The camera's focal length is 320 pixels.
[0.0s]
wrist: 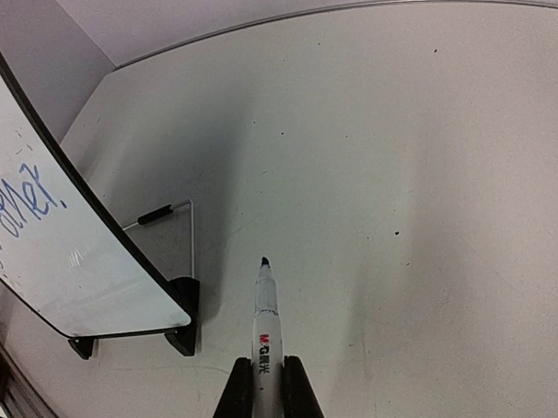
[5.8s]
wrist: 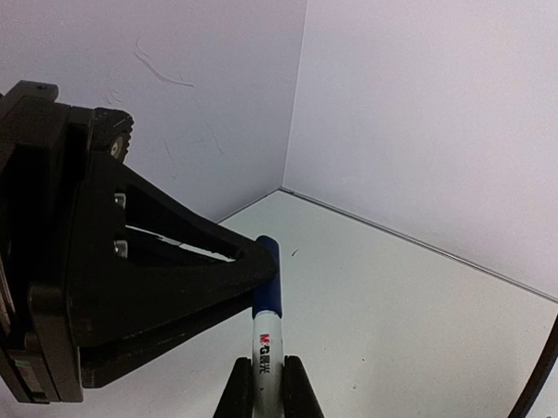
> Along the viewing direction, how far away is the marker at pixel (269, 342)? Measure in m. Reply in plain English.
The depth is 0.094m.
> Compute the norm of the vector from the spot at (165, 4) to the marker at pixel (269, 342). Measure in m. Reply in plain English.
It's about 0.425m.
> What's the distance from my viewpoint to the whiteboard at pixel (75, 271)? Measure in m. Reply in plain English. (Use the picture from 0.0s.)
It's 0.221m away.
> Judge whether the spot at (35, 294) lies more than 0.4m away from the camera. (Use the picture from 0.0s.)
No.
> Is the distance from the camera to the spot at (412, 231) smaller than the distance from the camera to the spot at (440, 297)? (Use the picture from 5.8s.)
No.
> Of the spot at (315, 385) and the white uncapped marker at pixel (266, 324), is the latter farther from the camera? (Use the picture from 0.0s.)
No.
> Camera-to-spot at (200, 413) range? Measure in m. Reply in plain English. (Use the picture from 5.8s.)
The camera is 0.264m from the spot at (200, 413).
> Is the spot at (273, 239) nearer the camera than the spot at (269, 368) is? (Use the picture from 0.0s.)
No.
